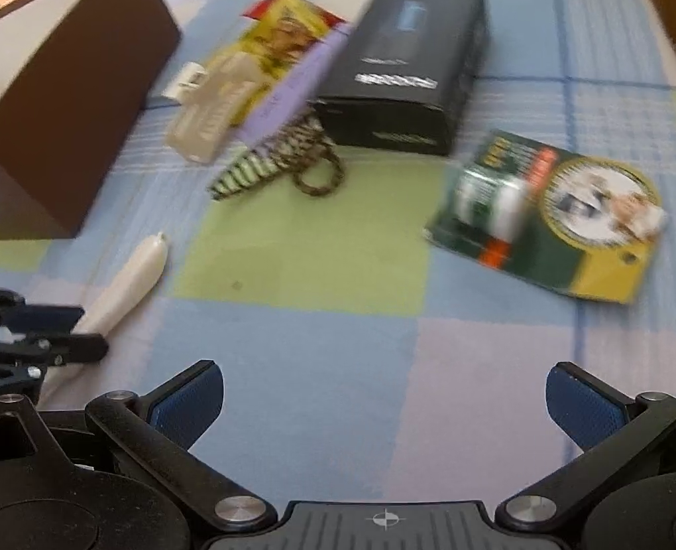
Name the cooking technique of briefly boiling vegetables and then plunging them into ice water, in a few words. Blanching
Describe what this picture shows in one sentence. A gripper with two open fingers faces a checked cloth holding several boxes, packets and other small items, with part of another gripper touching a long white object at the left.
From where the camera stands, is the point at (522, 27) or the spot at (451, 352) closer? the spot at (451, 352)
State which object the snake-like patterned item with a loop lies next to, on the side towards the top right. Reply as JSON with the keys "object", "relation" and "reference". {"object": "patterned item with a loop", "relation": "next to", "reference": "black box"}
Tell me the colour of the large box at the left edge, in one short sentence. The large box is dark brown.
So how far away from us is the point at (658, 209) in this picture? Looks like 0.222 m.
